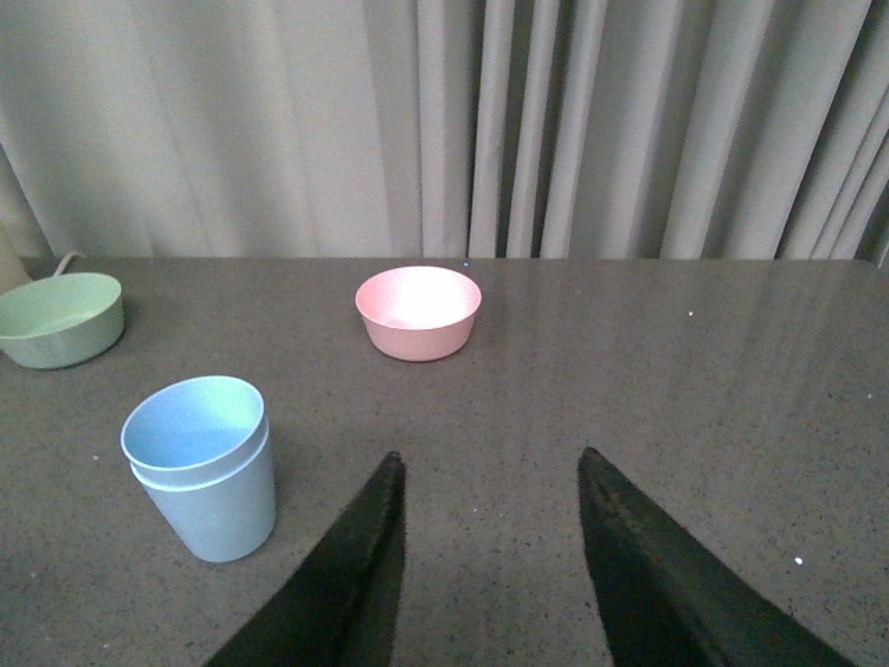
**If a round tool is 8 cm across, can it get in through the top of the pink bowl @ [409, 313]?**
yes

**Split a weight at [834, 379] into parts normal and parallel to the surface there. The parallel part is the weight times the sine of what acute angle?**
0 degrees

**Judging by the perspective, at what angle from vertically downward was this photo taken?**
58 degrees

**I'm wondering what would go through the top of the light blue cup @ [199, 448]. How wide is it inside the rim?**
7 cm

